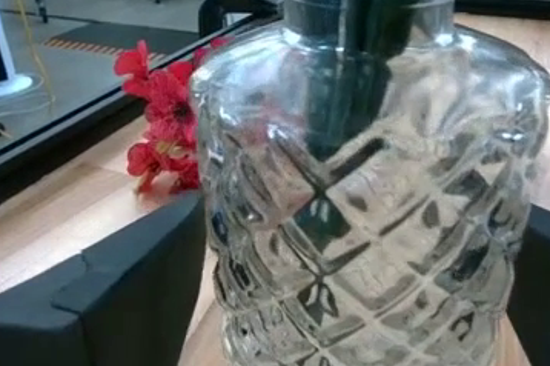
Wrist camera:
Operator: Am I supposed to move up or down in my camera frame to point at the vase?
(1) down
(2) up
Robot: (2)
